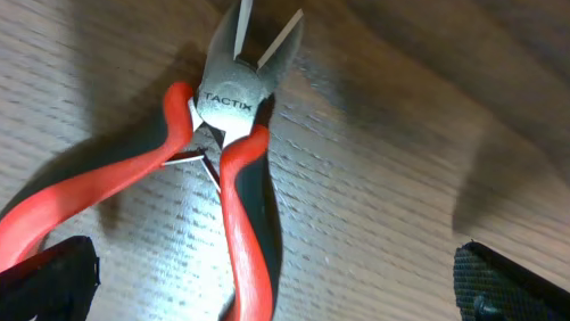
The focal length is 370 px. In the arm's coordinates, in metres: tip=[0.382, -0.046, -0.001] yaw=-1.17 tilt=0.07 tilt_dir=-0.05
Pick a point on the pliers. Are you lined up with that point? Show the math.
Pliers: at (237, 87)
Going straight down, the gripper lands at: (272, 260)
Gap right in the picture ≈ -0.007 m
Gap up in the picture ≈ 0.047 m
Picture right, in the arm's axes = (cos(yaw), sin(yaw)) = (cos(-1.17), sin(-1.17)) = (0.390, -0.921)
Picture up, in the arm's axes = (-sin(yaw), cos(yaw)) = (0.921, 0.390)
Move = gap right · picture right + gap up · picture up = -0.007 · (0.390, -0.921) + 0.047 · (0.921, 0.390) = (0.041, 0.025) m
Target = tip + move = (0.382, -0.046) + (0.041, 0.025) = (0.423, -0.021) m
Length of the move = √(0.041² + 0.025²) = 0.048 m
Lined up (within 0.02 m)? 0.048 ≥ 0.02, so no
